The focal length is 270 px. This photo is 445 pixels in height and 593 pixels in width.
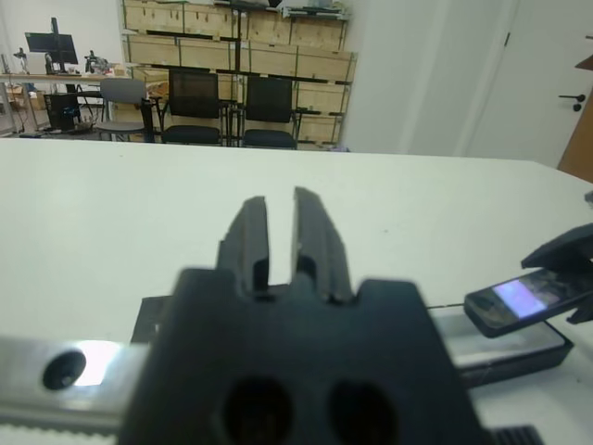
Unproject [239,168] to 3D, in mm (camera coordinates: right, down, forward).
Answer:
(-80, -109, 534)

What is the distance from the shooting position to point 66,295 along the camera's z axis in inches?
8.38

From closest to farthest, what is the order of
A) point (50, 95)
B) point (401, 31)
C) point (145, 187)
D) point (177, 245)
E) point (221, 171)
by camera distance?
point (177, 245) < point (145, 187) < point (221, 171) < point (401, 31) < point (50, 95)

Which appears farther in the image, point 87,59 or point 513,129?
point 87,59

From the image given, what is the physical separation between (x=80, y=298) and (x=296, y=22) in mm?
3040

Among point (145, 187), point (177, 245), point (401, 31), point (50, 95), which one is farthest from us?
point (50, 95)

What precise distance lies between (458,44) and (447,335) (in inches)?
113.30

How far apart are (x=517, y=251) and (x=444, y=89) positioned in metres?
2.605

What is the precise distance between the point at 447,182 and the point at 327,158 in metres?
0.256

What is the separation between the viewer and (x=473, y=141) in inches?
95.07

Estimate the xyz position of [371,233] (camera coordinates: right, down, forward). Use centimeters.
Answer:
(11.2, 1.1, 33.8)

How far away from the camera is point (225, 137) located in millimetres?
2488

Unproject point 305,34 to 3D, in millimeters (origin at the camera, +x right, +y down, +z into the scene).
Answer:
(238, -1794, 2587)

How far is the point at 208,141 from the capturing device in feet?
7.181

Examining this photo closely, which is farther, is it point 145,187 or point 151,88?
point 151,88

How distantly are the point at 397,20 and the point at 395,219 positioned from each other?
2.631 metres

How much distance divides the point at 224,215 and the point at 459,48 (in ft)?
9.188

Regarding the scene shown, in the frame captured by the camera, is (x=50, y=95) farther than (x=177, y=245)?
Yes

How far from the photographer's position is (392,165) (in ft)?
2.077

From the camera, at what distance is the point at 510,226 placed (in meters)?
0.380

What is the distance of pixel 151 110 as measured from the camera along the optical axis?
2.141 m

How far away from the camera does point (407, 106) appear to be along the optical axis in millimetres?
2455

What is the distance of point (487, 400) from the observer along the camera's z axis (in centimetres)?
15.9
